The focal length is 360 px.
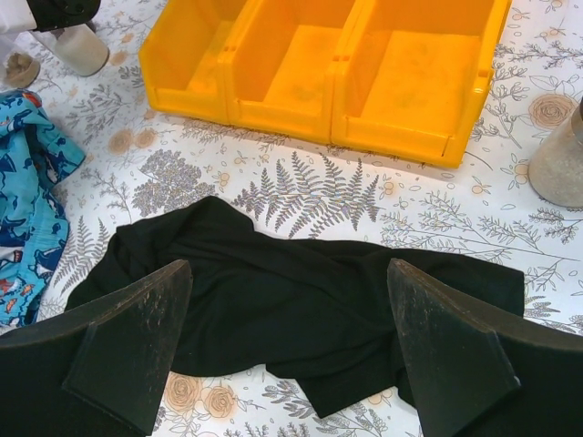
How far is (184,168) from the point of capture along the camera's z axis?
0.431 m

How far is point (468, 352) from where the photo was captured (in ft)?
0.264

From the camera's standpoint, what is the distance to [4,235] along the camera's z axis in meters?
0.412

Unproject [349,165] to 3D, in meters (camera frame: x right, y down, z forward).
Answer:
(0.059, -0.059, 0.368)

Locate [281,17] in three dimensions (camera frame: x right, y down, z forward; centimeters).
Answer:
(-1.2, -23.8, 41.3)

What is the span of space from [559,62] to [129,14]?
601mm

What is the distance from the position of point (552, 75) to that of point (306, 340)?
0.340 m

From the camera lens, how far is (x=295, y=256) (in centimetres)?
32.0

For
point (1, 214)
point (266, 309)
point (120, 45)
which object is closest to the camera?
point (266, 309)

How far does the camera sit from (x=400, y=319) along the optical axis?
132mm

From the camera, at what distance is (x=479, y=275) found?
0.283 metres

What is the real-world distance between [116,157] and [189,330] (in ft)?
0.886

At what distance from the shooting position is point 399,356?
0.275 m

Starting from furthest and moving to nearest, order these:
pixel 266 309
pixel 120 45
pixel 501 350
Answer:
pixel 120 45
pixel 266 309
pixel 501 350

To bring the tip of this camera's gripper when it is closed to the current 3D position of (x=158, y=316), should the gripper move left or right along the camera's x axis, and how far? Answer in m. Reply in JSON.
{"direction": "left", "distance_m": 0.041}

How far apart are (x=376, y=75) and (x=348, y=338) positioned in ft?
0.913

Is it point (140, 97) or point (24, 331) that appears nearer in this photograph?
point (24, 331)

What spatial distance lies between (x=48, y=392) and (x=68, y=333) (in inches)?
0.49

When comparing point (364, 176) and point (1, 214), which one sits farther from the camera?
point (1, 214)

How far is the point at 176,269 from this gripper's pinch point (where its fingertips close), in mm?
45

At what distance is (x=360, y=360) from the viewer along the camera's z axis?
29.0 cm

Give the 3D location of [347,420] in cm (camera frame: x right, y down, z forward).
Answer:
(4.6, 16.2, 29.1)

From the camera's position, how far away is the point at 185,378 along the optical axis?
0.342m

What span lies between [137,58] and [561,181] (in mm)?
553

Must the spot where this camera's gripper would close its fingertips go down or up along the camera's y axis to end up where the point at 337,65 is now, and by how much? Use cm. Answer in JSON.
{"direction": "up", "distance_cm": 15.9}

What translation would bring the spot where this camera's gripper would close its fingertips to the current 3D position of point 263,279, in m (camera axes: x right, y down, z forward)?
(-0.025, 0.033, 0.183)

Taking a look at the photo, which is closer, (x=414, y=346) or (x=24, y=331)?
(x=24, y=331)
